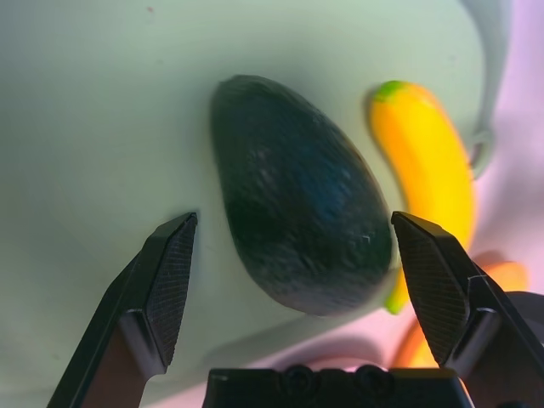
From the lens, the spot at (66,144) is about 10.4 centimeters away.
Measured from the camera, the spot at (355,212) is 9.7 centimeters away.
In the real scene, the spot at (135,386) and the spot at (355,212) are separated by 7.4 centimeters, point to point.
